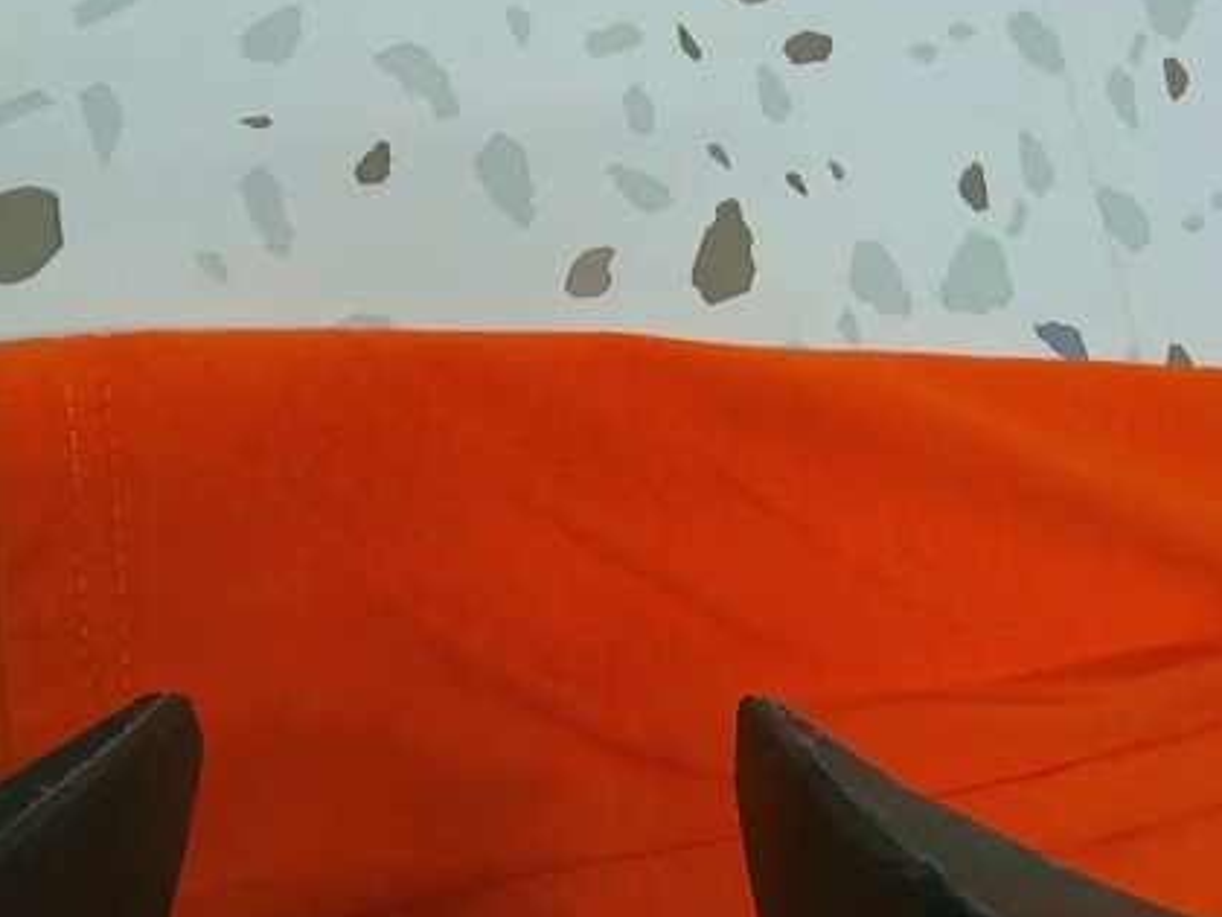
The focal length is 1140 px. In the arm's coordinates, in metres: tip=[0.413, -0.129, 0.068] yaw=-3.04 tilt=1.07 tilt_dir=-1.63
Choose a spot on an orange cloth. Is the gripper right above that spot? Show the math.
Orange cloth: pixel (464, 583)
Where the gripper would land: (383, 734)
Error right in the image ≈ 0.015 m
Error up in the image ≈ 0.028 m
Image right, in the arm's axes = (cos(yaw), sin(yaw)) = (cos(-3.04), sin(-3.04)) = (-0.995, -0.101)
Image up, in the arm's axes = (-sin(yaw), cos(yaw)) = (0.101, -0.995)
Move = error right × image right + error up × image up = 0.015 × (-0.995, -0.101) + 0.028 × (0.101, -0.995) = (-0.012, -0.029) m
Target = tip + move = (0.413, -0.129) + (-0.012, -0.029) = (0.401, -0.158) m
Length of the move = √((-0.012)² + (-0.029)²) = 0.031 m
Lined up (within 0.02 m)? 0.031 ≥ 0.02, so no
